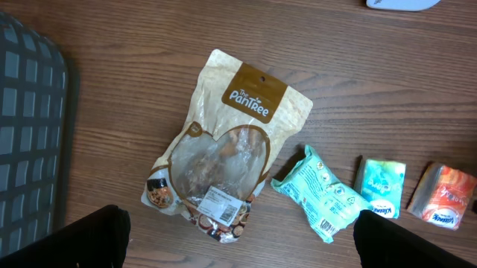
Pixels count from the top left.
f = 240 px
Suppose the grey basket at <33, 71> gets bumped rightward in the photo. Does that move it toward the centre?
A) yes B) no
A
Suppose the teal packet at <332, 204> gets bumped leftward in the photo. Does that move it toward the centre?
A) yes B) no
A
